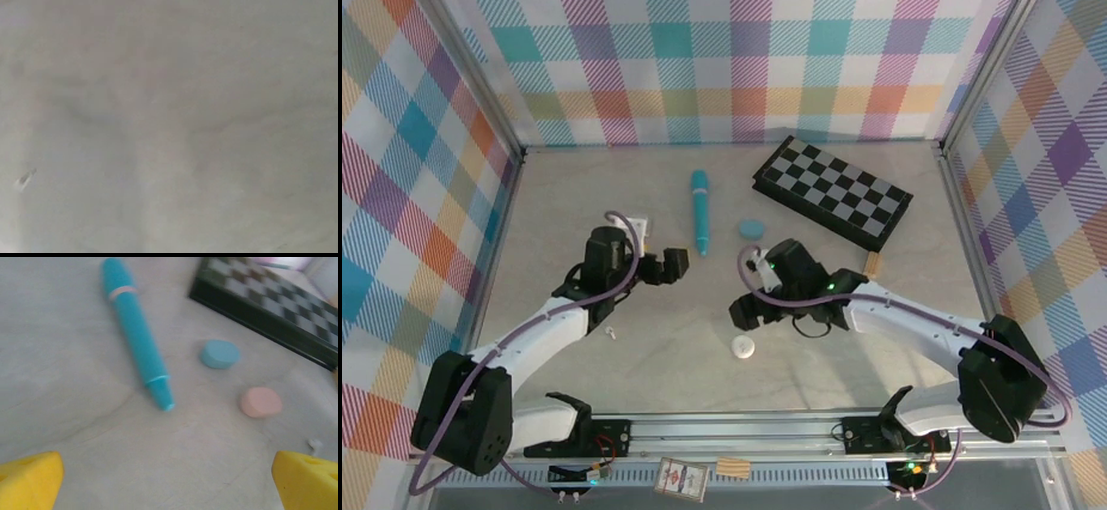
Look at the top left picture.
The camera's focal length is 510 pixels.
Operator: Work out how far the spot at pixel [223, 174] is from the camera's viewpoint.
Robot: approx. 0.192m
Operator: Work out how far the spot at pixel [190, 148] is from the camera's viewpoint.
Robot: approx. 0.195m
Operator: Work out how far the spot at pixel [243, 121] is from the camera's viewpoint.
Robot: approx. 0.193m
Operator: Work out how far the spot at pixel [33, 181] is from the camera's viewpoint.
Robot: approx. 0.206m
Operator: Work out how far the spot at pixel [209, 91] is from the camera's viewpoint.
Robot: approx. 0.196m
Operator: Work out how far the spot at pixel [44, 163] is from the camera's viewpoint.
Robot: approx. 0.206m
